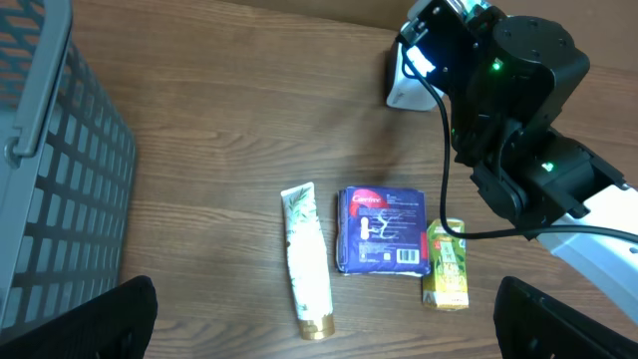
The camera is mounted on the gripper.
Q: pixel (121,143) or pixel (488,196) nearer to camera
A: Looking at pixel (121,143) and pixel (488,196), what sits nearer the lens is pixel (488,196).
Q: depth of pixel (392,17)
[meters]
A: Pixel (392,17) sits 0.590 m from the camera.
Q: is pixel (520,65) behind pixel (515,229) depth-wise
True or false?
A: False
Q: In the actual world, pixel (121,143) is how far from pixel (520,65)? [meters]
A: The distance of pixel (121,143) from pixel (520,65) is about 0.439 m.
